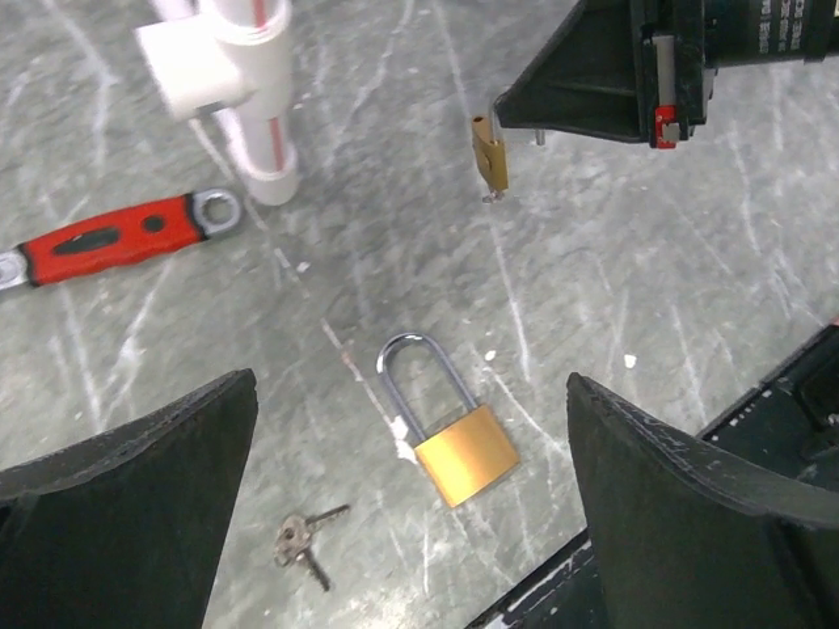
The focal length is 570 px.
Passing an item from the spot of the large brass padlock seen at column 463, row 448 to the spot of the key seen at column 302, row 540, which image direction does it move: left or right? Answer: Left
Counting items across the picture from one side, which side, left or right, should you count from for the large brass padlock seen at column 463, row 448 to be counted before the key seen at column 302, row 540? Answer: Right
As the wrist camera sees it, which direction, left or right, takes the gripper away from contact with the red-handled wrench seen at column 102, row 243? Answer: Right
